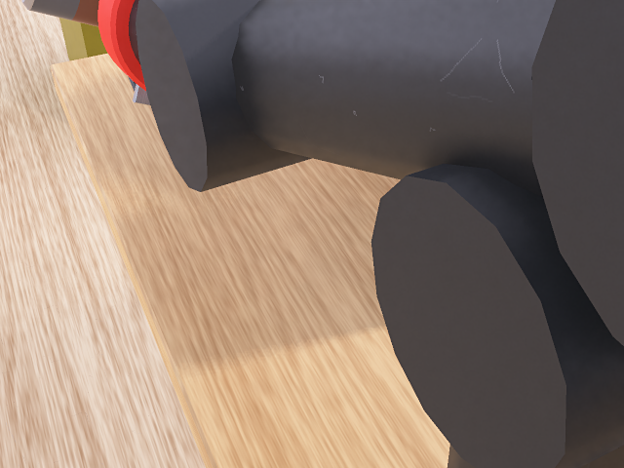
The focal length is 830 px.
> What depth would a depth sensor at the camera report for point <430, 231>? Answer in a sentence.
The distance from the camera to point <430, 231> is 0.198m.
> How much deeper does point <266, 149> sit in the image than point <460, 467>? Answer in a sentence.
From the camera, point <266, 149> is more distant than point <460, 467> by 0.070m.
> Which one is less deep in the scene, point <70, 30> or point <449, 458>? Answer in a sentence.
Looking at point <70, 30> and point <449, 458>, what sits nearer the lens is point <449, 458>.
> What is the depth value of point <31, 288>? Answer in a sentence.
The distance between the camera and point <31, 288> comes out to 1.734m.
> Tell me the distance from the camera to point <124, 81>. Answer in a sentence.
In this image, the depth of point <124, 81> is roughly 0.737m.
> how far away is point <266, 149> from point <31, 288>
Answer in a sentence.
The segment joining point <31, 288> and point <266, 149> has a length of 1.528m.
